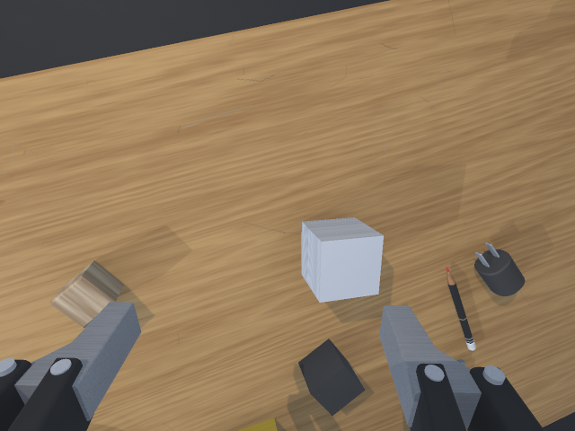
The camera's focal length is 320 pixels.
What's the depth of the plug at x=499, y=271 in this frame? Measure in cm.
28.5 centimeters

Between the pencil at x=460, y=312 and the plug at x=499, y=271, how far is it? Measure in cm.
5.7 centimeters

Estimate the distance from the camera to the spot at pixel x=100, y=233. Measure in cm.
21.9 centimeters

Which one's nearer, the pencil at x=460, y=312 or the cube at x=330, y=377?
the cube

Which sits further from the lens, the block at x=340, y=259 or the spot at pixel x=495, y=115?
the spot at pixel x=495, y=115

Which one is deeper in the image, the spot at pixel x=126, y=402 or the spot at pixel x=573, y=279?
the spot at pixel x=573, y=279

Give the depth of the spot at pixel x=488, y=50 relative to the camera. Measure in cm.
25.3 centimeters

